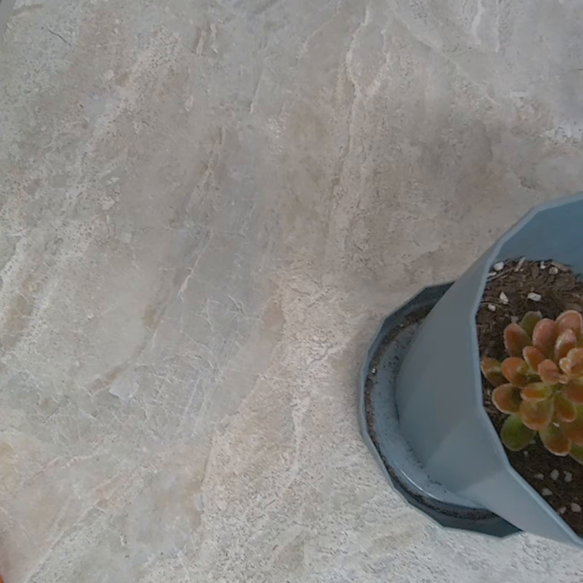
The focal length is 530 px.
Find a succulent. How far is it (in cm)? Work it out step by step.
Location: (561, 395)
Opposite edges: (549, 450), (578, 312)
Size in pixels = √((578 − 549)² + (450 − 312)²) = 141 px
True size ≈ 6.2 cm
Distance = focal length × true size ÷ size in pixels = 530 × 6.2 ÷ 141 = 23.3 cm
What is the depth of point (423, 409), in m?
0.26
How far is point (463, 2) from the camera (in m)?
0.40
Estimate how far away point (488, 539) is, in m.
0.30
